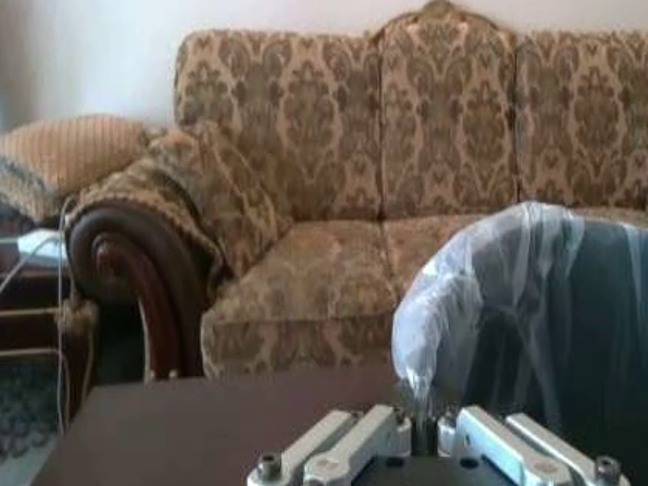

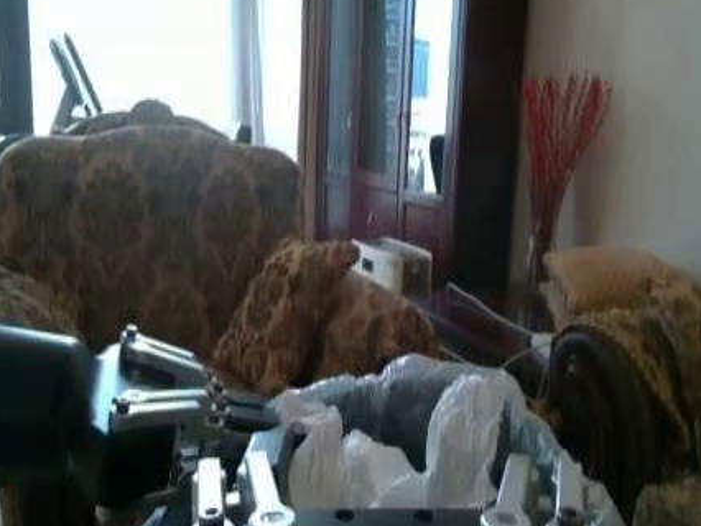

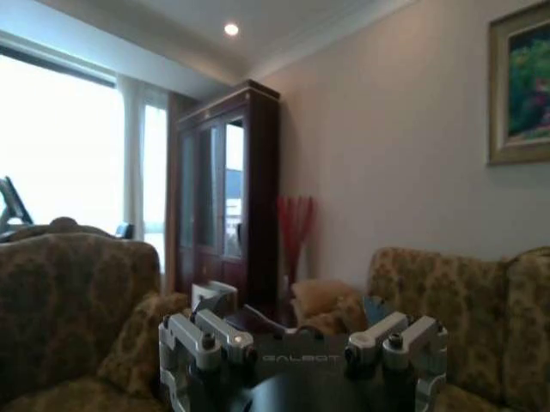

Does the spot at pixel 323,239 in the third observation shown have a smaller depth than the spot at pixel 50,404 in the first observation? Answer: no
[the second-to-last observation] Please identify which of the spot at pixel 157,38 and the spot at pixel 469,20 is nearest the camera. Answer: the spot at pixel 469,20
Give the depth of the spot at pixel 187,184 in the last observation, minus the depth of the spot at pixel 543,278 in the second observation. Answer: 1.20 m
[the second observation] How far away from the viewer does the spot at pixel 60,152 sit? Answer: ~1.59 m
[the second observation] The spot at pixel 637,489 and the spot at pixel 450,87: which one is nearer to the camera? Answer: the spot at pixel 637,489
